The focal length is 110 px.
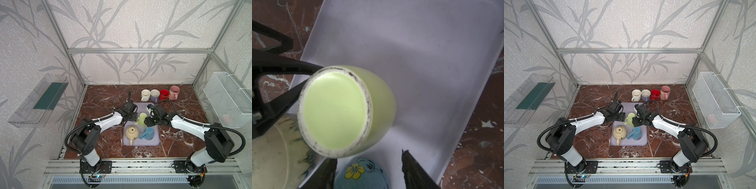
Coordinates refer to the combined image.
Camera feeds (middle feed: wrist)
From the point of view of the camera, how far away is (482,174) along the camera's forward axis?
0.142 meters

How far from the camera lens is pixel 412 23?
167mm

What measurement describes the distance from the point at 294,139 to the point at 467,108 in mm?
214

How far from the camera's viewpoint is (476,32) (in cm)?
15.2

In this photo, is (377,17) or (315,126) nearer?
(315,126)

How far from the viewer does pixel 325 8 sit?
0.626ft

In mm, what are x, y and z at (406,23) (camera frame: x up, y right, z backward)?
(102, 42, -169)

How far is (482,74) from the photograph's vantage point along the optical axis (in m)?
0.141

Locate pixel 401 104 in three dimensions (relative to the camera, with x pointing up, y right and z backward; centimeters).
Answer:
(-1.3, 3.3, -16.2)

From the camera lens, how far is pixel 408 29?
168 mm

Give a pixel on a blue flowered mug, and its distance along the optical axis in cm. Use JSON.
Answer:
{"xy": [360, 173], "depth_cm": 12.8}

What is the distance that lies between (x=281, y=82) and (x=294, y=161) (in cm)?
17.4

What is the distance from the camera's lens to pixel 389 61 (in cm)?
16.9

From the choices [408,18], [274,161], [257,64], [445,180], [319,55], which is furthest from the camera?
[319,55]

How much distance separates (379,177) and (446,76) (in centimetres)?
15.3

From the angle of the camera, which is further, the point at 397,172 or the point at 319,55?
the point at 319,55

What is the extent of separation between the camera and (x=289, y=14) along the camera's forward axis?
218 millimetres

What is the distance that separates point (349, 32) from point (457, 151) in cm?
23.3
